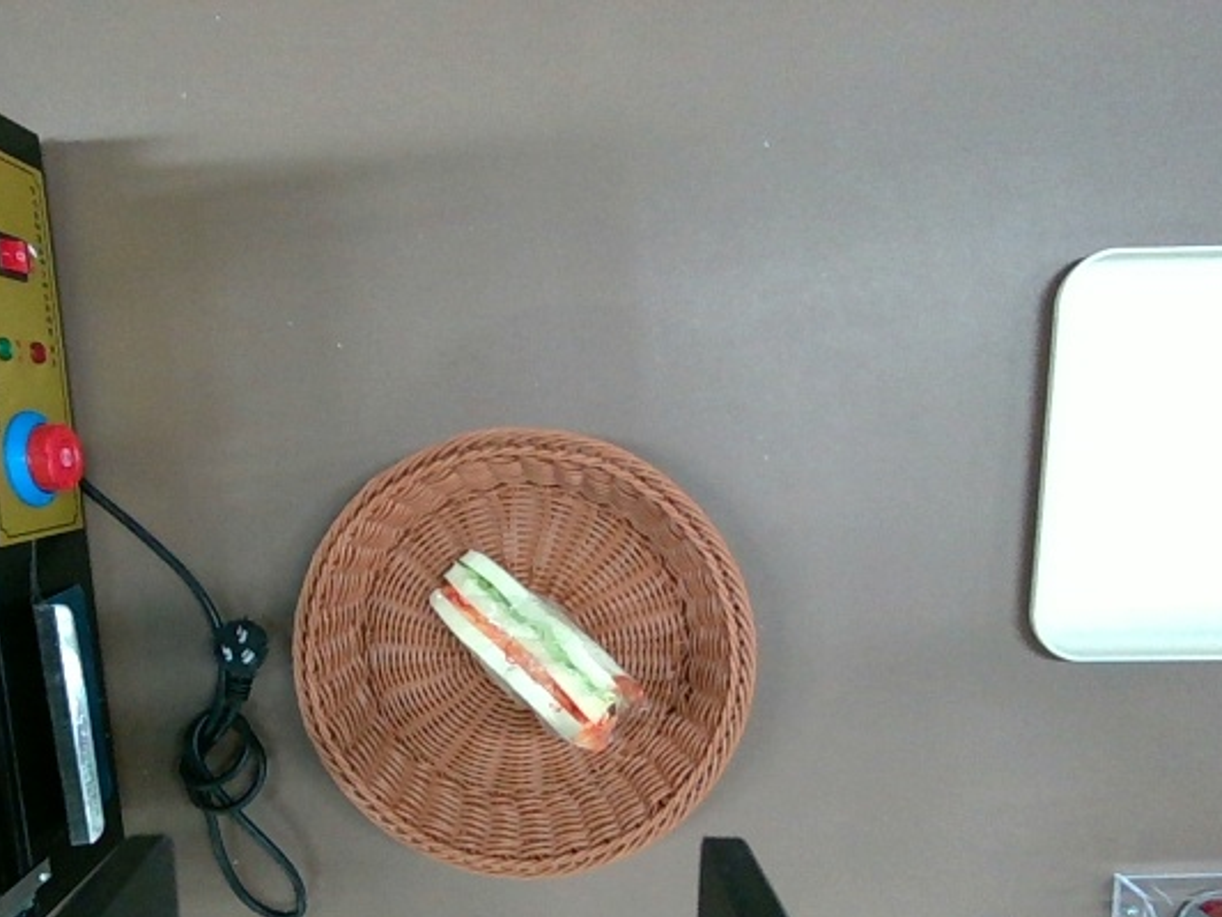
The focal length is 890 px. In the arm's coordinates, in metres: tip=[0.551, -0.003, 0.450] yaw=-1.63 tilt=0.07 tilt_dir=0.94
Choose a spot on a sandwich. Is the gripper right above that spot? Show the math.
Sandwich: pixel (534, 646)
Spot straight below the gripper: (527, 558)
Error right in the picture: about 0.006 m
Error up in the picture: about -0.043 m
Picture right, in the arm's axes = (cos(yaw), sin(yaw)) = (cos(-1.63), sin(-1.63)) = (-0.059, -0.998)
Picture up, in the arm's axes = (-sin(yaw), cos(yaw)) = (0.998, -0.059)
Move = error right * picture right + error up * picture up = 0.006 * (-0.059, -0.998) + (-0.043) * (0.998, -0.059) = (-0.043, -0.003) m
Goal = tip + move = (0.551, -0.003) + (-0.043, -0.003) = (0.508, -0.006) m
Distance to move = sqrt((-0.043)^2 + (-0.003)^2) = 0.043 m
Lined up (within 0.02 m)? 0.043 >= 0.02, so no
